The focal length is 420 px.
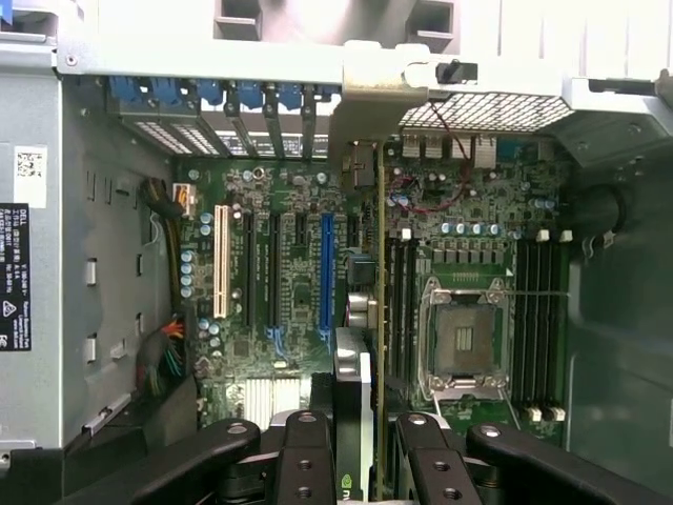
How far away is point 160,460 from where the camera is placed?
0.085m

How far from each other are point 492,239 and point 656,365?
5.47 inches

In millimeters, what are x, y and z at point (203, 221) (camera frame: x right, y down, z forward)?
(-102, -28, 320)

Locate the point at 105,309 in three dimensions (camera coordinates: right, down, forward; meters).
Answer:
(-0.124, 0.028, 0.222)

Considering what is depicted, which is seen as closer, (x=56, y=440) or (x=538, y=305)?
(x=56, y=440)

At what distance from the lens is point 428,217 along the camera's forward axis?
13.34 inches

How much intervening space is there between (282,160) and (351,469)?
0.828ft

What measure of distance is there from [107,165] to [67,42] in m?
0.064

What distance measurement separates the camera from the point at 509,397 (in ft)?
1.139

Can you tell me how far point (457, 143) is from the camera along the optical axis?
310 millimetres

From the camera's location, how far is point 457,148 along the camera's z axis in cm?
31.1

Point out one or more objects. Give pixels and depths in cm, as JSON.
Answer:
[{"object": "gpu", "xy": [352, 395], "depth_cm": 12.5}, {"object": "bare CPU socket", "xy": [463, 343], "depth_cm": 34.3}]

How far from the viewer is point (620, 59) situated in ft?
1.219

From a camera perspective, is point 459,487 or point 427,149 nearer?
point 459,487

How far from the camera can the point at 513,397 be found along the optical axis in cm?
34.5

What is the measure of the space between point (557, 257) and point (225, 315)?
0.274 meters

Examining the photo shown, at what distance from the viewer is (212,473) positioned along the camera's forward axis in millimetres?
89
